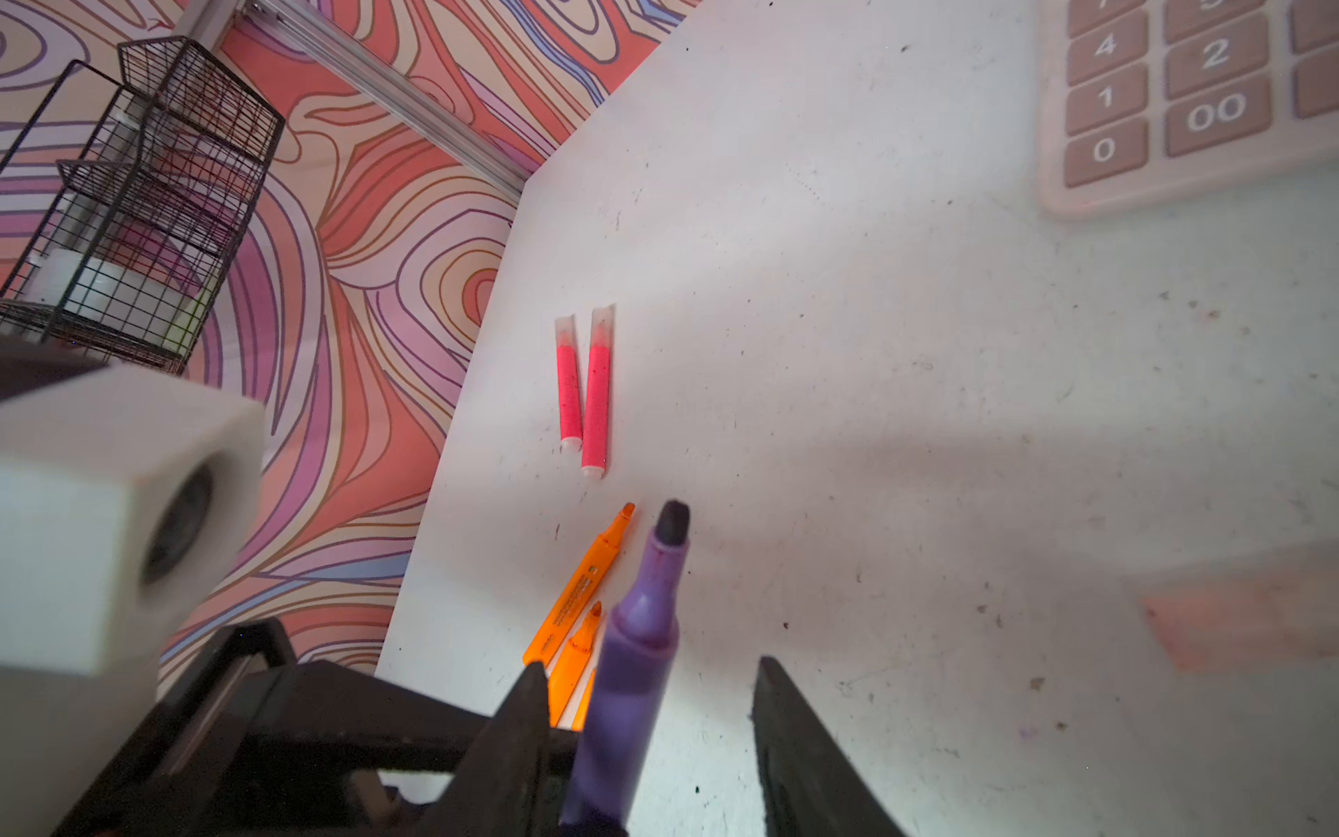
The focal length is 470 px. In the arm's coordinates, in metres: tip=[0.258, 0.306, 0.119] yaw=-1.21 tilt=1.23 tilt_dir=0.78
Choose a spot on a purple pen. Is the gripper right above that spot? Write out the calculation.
Purple pen: pixel (639, 649)
Going straight down, the gripper lands at: (636, 685)
Offset right in the image ~ 0.008 m
Offset up in the image ~ 0.004 m
Image right, in the arm's axes = (cos(yaw), sin(yaw)) = (cos(-1.21), sin(-1.21)) = (0.353, -0.936)
Image up, in the arm's axes = (-sin(yaw), cos(yaw)) = (0.936, 0.353)
Move = offset right * image right + offset up * image up = 0.008 * (0.353, -0.936) + 0.004 * (0.936, 0.353) = (0.007, -0.006) m
Goal = tip + move = (0.258, 0.306) + (0.007, -0.006) = (0.265, 0.300) m
Length of the move = sqrt(0.007**2 + (-0.006)**2) = 0.009 m
Lined up (within 0.02 m)? 0.009 < 0.02, so yes
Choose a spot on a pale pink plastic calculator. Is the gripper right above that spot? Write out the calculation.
Pale pink plastic calculator: pixel (1188, 91)
Going straight down, the gripper lands at: (636, 685)
Offset right in the image ~ 0.135 m
Offset up in the image ~ 0.132 m
Image right, in the arm's axes = (cos(yaw), sin(yaw)) = (cos(-1.21), sin(-1.21)) = (0.353, -0.936)
Image up, in the arm's axes = (-sin(yaw), cos(yaw)) = (0.936, 0.353)
Move = offset right * image right + offset up * image up = 0.135 * (0.353, -0.936) + 0.132 * (0.936, 0.353) = (0.171, -0.080) m
Goal = tip + move = (0.258, 0.306) + (0.171, -0.080) = (0.429, 0.226) m
Length of the move = sqrt(0.171**2 + (-0.080)**2) = 0.189 m
Lined up (within 0.02 m)? 0.189 >= 0.02, so no
